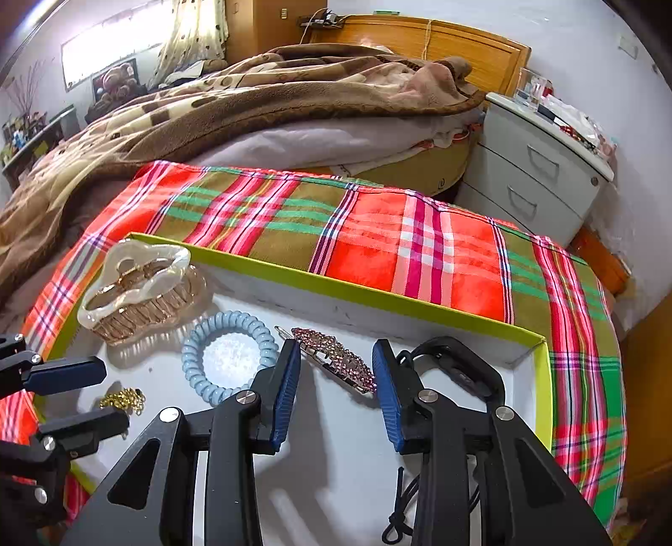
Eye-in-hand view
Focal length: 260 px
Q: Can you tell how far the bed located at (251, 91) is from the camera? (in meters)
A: Approx. 0.375 m
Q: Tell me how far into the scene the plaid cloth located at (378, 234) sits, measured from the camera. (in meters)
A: Approx. 0.178 m
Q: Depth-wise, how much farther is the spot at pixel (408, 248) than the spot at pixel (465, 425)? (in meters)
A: Approx. 0.106 m
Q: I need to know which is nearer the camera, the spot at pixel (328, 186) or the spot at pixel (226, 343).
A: The spot at pixel (226, 343)
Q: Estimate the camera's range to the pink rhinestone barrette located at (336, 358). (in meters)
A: Approx. 0.124 m
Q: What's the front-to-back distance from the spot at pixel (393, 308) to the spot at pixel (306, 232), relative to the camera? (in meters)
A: Approx. 0.053 m
